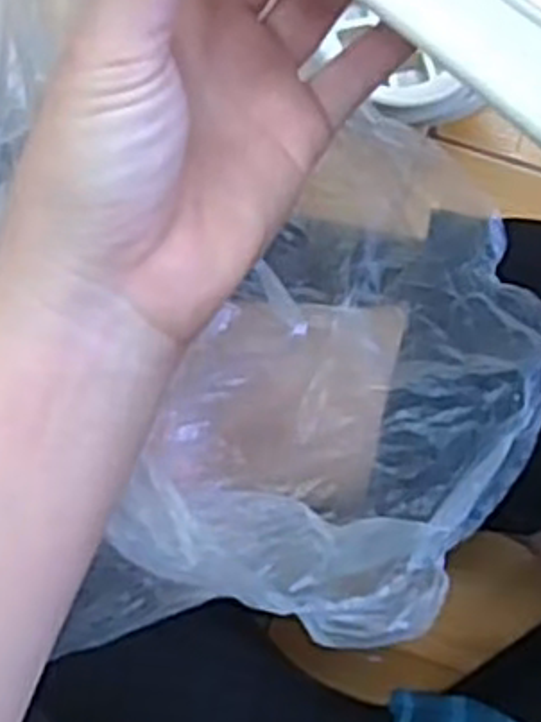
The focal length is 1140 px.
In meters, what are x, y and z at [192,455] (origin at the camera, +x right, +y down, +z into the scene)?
(-0.026, 0.032, 0.407)

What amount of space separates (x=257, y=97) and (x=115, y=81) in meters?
0.065

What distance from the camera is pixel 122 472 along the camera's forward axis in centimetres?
31.8

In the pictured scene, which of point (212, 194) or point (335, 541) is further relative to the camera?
point (335, 541)

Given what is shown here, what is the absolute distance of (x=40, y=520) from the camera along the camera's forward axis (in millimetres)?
306

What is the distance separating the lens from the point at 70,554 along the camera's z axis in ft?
1.041

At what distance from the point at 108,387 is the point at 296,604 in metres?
0.109

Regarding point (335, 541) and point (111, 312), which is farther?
point (335, 541)

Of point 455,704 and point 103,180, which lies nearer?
point 103,180

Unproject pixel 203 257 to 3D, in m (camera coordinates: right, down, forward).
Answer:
(-0.017, -0.027, 0.298)

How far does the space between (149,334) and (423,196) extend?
17.1 centimetres

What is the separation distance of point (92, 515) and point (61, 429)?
0.029 meters

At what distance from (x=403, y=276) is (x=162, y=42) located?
180 millimetres

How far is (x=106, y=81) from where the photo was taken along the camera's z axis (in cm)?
26.6

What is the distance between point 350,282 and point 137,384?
0.455 feet

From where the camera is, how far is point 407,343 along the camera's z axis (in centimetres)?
41.1

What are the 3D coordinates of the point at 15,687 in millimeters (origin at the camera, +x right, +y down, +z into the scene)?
(-67, 86, 325)

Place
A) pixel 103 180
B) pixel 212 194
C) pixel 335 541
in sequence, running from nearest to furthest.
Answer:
pixel 103 180 → pixel 212 194 → pixel 335 541

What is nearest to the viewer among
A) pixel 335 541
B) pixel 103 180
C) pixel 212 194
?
pixel 103 180

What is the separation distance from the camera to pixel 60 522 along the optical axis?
0.310 m

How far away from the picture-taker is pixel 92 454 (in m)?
0.308

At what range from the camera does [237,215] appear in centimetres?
30.6

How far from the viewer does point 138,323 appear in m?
0.299
